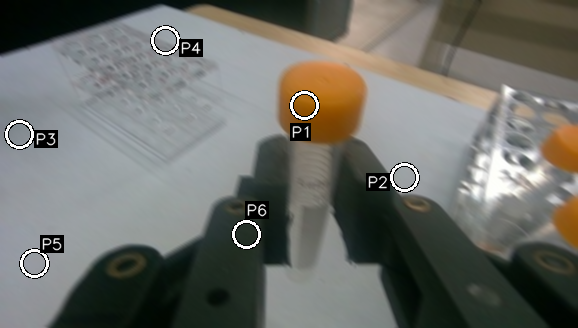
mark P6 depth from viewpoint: 6.4 centimeters
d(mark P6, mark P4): 49.6 centimeters
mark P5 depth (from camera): 21.1 centimeters
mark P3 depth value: 30.4 centimeters
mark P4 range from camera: 47.2 centimeters
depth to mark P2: 28.6 centimeters
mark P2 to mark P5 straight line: 30.9 centimeters
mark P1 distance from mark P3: 37.3 centimeters
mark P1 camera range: 6.0 centimeters
